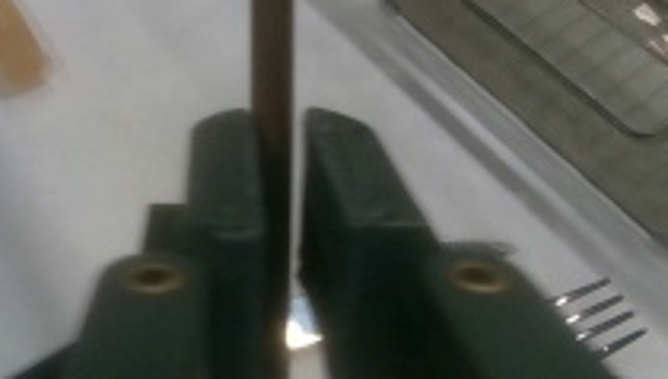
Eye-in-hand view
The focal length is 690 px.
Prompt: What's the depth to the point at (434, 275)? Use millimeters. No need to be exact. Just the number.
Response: 72

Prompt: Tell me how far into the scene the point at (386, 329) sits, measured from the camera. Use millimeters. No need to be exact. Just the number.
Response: 78

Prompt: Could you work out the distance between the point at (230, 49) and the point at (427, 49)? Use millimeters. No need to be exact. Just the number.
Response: 78

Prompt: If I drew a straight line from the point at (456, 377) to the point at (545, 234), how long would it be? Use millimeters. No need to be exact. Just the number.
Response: 193

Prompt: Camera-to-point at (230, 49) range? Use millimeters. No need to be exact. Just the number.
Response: 266

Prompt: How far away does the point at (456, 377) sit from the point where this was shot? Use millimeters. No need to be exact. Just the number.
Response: 63

